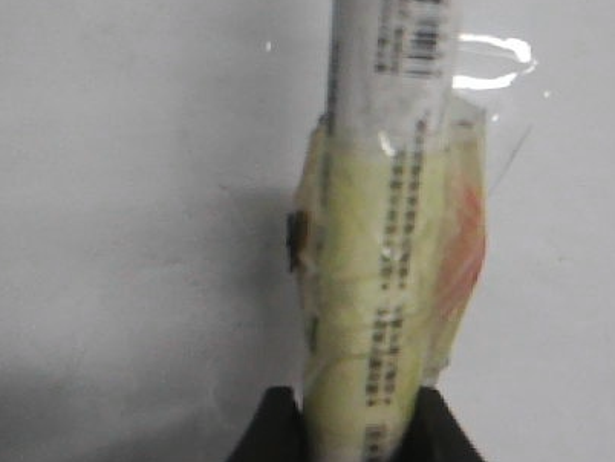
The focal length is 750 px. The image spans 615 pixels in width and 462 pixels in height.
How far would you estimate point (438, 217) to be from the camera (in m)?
0.092

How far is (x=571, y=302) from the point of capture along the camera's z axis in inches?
6.72

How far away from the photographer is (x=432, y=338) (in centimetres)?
11.1

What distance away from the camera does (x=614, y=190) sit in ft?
0.538

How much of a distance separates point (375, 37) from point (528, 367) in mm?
116

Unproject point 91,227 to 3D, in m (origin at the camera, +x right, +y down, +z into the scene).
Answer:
(-0.042, -0.001, 0.152)

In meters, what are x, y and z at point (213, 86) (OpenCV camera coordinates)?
(-0.018, -0.028, 0.147)

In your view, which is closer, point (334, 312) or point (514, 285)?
point (334, 312)

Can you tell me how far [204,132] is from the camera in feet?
0.490

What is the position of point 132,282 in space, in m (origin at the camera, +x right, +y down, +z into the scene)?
(-0.035, 0.010, 0.156)

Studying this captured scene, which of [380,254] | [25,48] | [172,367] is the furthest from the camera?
[172,367]

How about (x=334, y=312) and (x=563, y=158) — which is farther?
(x=563, y=158)

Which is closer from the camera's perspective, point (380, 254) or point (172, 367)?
point (380, 254)

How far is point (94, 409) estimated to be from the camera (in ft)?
0.533

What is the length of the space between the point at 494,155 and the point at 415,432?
7.8 centimetres

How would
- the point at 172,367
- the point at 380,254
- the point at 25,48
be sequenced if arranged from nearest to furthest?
the point at 380,254, the point at 25,48, the point at 172,367

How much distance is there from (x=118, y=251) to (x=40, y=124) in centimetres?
2.8

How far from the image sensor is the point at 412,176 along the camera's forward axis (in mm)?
87

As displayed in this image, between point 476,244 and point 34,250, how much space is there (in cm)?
8.8

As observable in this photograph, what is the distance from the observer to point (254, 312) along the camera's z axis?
161 millimetres

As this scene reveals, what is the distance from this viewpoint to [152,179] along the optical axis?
0.495 ft

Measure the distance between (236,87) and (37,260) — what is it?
0.170 feet

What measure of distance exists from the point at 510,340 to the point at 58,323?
0.098m
